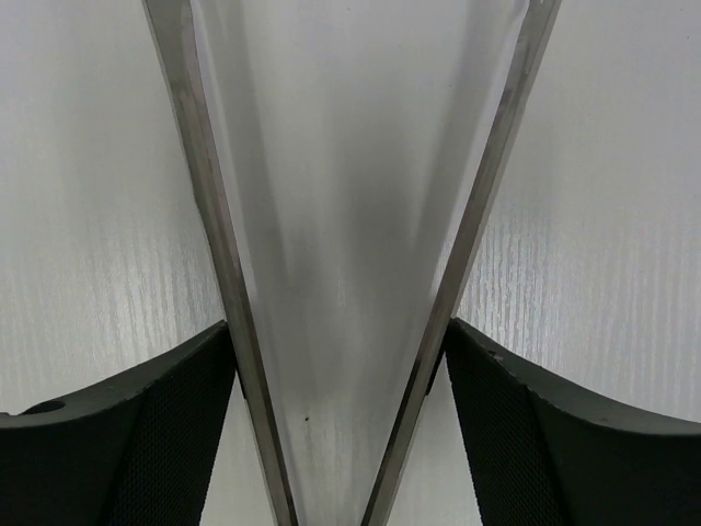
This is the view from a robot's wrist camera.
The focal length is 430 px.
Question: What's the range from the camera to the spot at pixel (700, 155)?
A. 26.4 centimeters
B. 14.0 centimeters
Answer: B. 14.0 centimeters

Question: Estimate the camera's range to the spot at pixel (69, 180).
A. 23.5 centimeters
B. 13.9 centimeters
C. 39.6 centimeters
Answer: B. 13.9 centimeters

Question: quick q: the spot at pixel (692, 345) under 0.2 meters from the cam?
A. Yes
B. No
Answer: A. Yes

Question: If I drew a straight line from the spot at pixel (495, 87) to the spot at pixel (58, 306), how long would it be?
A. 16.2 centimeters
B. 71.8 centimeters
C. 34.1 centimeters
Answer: A. 16.2 centimeters

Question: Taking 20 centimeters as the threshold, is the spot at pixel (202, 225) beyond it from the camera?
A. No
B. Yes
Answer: A. No

